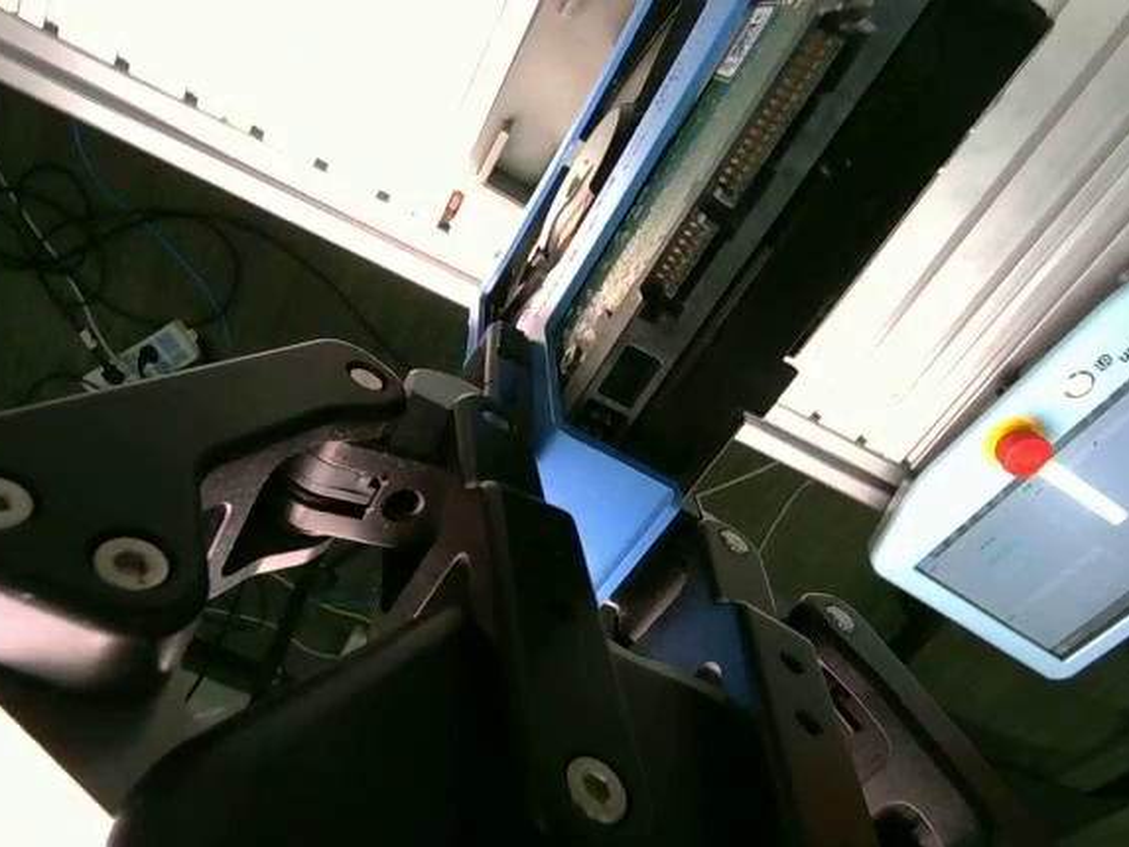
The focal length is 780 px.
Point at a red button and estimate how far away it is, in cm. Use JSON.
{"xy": [1023, 452], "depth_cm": 47.7}
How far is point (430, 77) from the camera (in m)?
0.43
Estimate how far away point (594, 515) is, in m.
0.13
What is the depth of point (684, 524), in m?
0.13
